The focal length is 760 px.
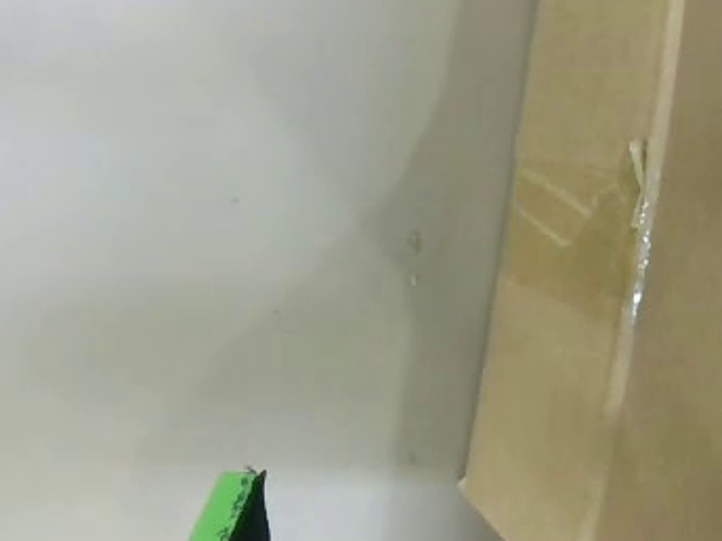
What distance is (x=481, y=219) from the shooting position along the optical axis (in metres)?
0.31

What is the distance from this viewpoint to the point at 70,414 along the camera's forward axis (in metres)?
0.28

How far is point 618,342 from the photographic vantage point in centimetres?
21.2

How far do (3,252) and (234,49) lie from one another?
0.376 feet

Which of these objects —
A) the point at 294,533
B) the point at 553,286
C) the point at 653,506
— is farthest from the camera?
the point at 294,533

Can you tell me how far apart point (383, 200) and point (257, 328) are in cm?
6.9

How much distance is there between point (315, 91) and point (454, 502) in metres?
0.18

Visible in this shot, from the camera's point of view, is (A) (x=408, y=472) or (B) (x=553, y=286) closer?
(B) (x=553, y=286)

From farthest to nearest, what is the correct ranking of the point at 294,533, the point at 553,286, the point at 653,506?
1. the point at 294,533
2. the point at 553,286
3. the point at 653,506

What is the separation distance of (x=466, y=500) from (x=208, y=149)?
0.18 metres

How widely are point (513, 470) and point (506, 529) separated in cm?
2.3

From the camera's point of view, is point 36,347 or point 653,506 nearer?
point 653,506

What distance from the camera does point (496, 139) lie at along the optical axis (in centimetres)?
30.4

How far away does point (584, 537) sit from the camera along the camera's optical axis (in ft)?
0.71

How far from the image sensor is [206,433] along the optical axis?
0.29 metres

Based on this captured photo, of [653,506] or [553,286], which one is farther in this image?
[553,286]

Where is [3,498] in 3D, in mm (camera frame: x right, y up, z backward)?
(-146, -90, -277)

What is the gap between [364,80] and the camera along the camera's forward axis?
288mm

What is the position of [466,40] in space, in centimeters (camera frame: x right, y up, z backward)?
(4.1, 9.2, -29.5)

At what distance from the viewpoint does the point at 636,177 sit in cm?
21.0

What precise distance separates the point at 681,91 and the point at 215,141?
0.17m

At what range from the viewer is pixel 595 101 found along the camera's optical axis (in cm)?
24.0

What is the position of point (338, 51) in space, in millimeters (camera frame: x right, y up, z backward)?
(-9, 84, -284)
